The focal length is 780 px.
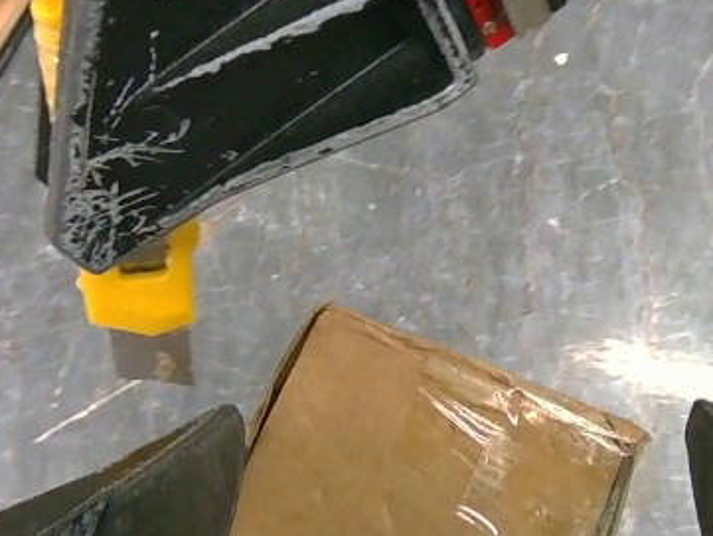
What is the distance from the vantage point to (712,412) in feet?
0.42

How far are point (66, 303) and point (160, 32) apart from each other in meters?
0.33

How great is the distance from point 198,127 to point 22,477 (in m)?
0.32

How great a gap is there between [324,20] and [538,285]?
29.1 cm

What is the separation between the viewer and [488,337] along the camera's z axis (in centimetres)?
38.9

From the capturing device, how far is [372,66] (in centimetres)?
13.8

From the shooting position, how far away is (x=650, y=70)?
16.66 inches

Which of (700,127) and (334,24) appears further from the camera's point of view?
(700,127)

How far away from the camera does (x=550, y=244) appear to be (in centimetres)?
39.9

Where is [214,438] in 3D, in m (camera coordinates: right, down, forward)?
(-0.024, 0.029, 0.136)

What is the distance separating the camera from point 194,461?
0.13 meters

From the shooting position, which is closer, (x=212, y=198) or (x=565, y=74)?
(x=212, y=198)

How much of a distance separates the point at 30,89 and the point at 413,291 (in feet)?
0.81

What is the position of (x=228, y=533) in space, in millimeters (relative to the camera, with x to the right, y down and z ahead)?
(-23, 48, 141)

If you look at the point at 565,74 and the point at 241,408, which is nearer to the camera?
the point at 241,408

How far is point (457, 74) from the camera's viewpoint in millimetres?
131

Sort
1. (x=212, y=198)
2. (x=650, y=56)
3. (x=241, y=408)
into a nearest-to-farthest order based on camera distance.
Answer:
(x=212, y=198) → (x=241, y=408) → (x=650, y=56)

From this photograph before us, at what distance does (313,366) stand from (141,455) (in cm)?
4.7

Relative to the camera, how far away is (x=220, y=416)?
14.3cm

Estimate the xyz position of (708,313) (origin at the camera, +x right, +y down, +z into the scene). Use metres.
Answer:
(0.180, 0.023, 0.376)

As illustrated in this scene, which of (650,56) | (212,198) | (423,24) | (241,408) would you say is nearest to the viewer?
(423,24)

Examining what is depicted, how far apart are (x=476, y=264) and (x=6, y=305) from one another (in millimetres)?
245

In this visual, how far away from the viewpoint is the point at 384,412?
152 millimetres
